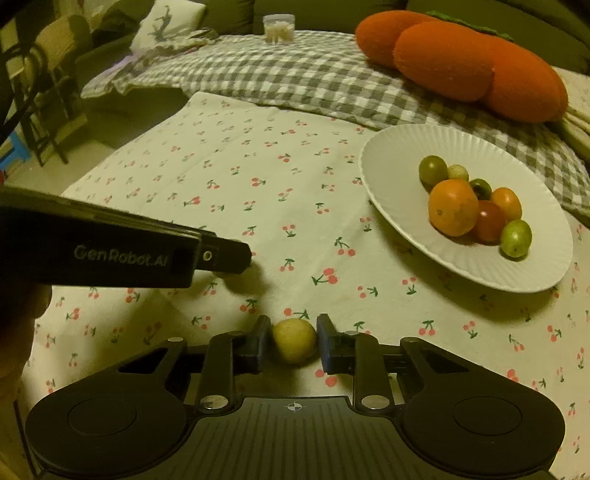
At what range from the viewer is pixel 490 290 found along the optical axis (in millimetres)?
173

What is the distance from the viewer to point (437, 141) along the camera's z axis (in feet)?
0.827

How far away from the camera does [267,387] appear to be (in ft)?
0.479

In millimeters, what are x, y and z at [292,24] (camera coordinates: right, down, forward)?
(-8, -525, 464)

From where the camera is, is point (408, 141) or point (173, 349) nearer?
point (173, 349)

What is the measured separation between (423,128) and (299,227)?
0.184 m

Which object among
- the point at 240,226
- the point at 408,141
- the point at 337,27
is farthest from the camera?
the point at 337,27

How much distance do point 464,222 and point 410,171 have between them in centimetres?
8.8

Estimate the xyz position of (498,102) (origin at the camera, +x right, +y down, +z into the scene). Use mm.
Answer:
(245, -185, 226)

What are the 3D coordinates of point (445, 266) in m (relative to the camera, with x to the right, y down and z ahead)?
(0.087, 0.006, 0.144)

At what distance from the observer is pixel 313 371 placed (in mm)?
151

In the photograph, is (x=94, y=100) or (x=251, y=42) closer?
(x=251, y=42)

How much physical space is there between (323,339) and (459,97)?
12.84 inches

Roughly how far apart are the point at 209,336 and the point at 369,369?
0.123 m

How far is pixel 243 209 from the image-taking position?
0.787ft

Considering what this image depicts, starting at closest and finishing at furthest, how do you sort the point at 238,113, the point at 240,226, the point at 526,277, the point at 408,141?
the point at 526,277, the point at 240,226, the point at 408,141, the point at 238,113

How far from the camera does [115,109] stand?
71.6cm

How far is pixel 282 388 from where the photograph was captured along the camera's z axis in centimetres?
14.6

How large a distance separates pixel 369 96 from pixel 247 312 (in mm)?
304

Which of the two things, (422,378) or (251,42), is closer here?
(422,378)

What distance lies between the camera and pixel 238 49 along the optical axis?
45.2 centimetres

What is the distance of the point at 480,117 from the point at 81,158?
65.79 inches

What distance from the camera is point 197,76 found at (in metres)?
0.427
